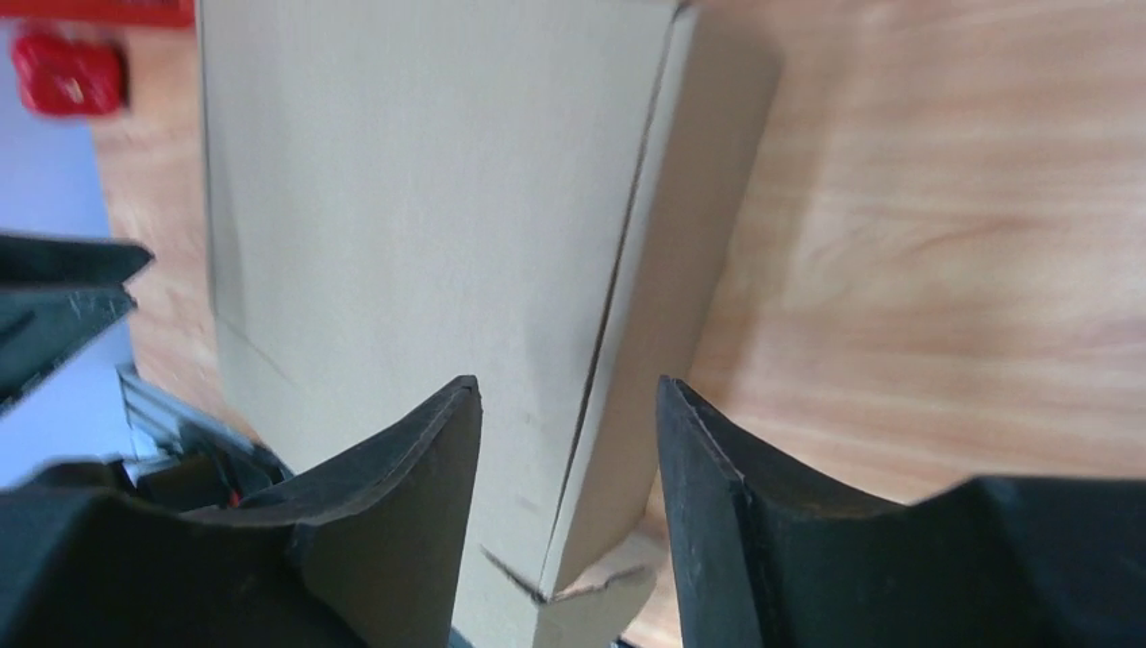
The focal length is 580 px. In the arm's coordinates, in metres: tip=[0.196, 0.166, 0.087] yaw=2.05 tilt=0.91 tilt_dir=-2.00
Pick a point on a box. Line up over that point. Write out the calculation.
Box: at (483, 155)
Spot straight below the gripper: (590, 372)
Offset right in the picture ≈ -0.037 m
Offset up in the picture ≈ 0.061 m
Picture right, in the arm's axes = (cos(yaw), sin(yaw)) = (cos(2.05), sin(2.05)) = (-0.461, 0.887)
Picture up, in the arm's axes = (-sin(yaw), cos(yaw)) = (-0.887, -0.461)
Move = offset right × picture right + offset up × picture up = -0.037 × (-0.461, 0.887) + 0.061 × (-0.887, -0.461) = (-0.037, -0.061) m
Goal = tip + move = (0.196, 0.166) + (-0.037, -0.061) = (0.159, 0.105) m
Length of the move = √((-0.037)² + (-0.061)²) = 0.071 m
Lined up before moving (within 0.02 m)? 0.071 ≥ 0.02, so no
